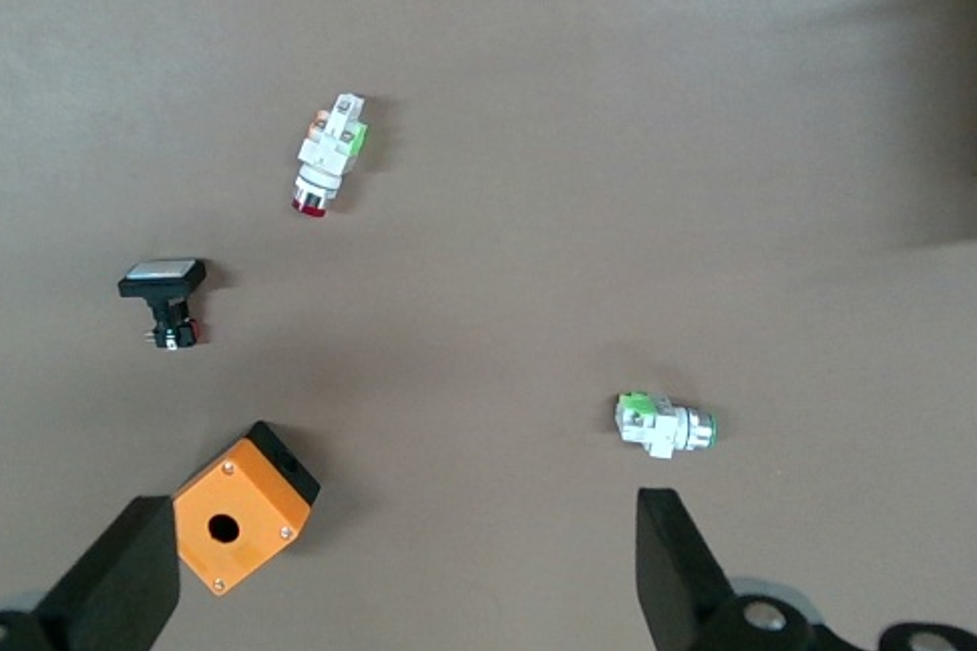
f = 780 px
In Hebrew reading order, which of the small black button at (165, 292) or the white-green part without red cap at (664, 424) would be read first?
the white-green part without red cap

Suppose a gust pushed the small black button at (165, 292) leftward in the camera's view. Would that bring it nearer to the white-green part without red cap at (664, 424) side to side?
no

